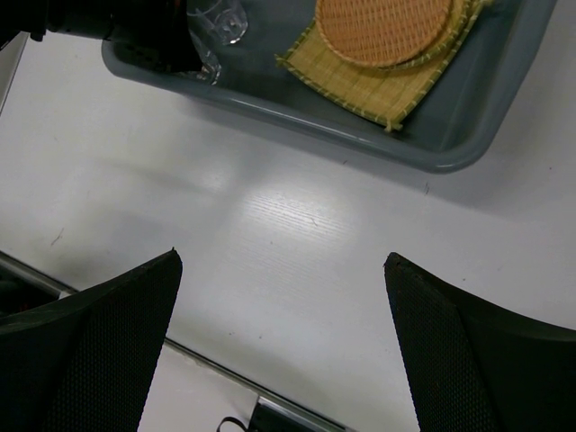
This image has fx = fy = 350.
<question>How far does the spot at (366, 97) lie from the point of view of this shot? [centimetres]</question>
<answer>49.8 cm</answer>
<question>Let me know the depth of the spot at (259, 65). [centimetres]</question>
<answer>56.6 cm</answer>
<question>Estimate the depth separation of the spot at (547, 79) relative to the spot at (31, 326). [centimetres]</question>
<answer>37.7 cm</answer>
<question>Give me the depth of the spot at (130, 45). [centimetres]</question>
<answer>43.0 cm</answer>
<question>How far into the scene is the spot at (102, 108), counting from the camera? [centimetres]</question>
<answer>65.9 cm</answer>
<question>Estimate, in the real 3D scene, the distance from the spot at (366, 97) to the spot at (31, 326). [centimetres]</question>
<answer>49.0 cm</answer>
